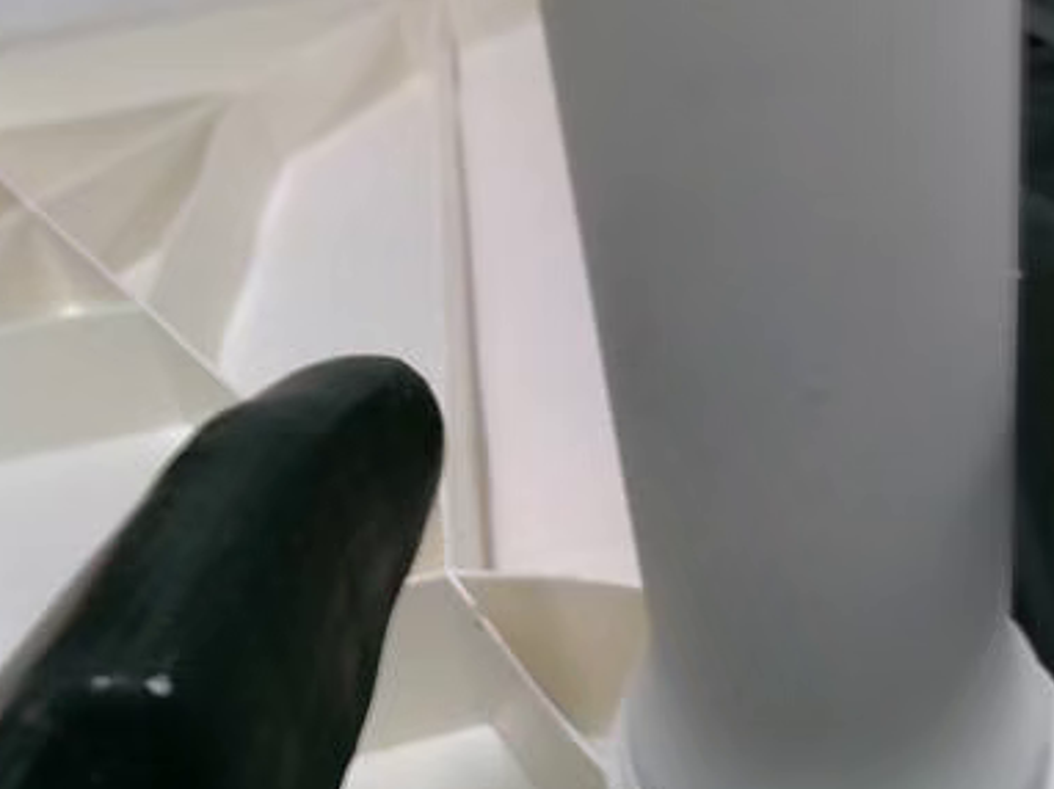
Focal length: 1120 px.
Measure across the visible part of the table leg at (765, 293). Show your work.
True span ≈ 3.1 cm
Opposite edges: (593, 306), (1019, 276)
Span in the image = sqrt((1019 - 593)^2 + (306 - 276)^2) = 427 px
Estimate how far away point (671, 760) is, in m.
0.09
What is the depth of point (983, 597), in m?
0.09
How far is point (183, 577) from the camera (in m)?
0.06
